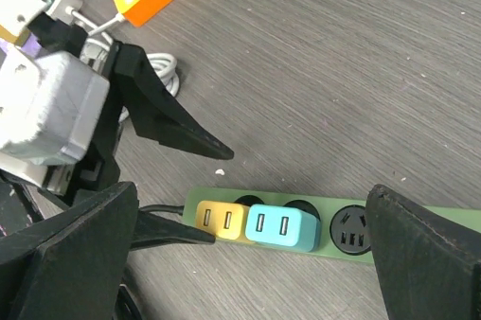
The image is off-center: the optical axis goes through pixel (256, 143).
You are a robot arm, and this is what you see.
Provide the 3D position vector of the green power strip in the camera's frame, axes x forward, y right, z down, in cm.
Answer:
[32.9, 5.9, 5.3]
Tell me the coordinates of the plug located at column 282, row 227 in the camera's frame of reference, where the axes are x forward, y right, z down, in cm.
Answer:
[27.5, 1.8, 5.7]
